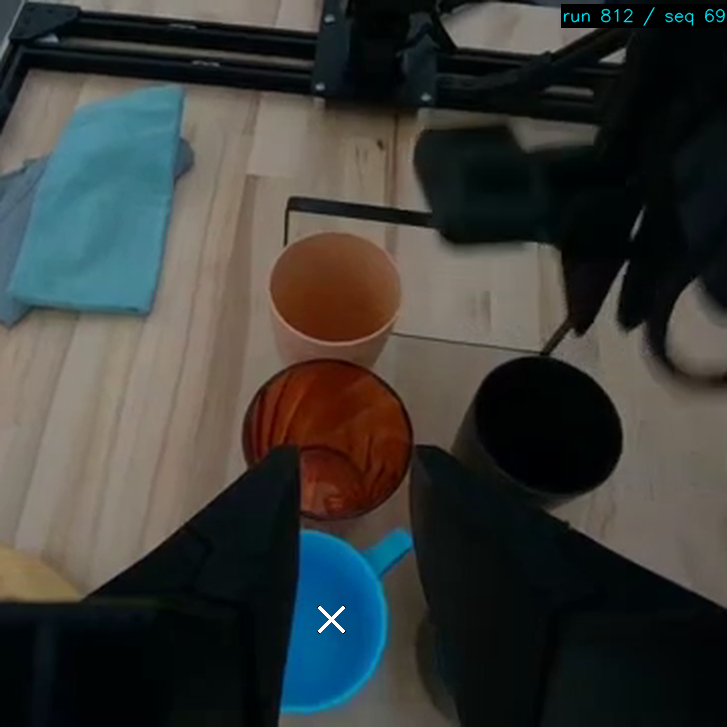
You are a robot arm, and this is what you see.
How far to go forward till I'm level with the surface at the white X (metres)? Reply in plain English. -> Looks like 0.187 m.
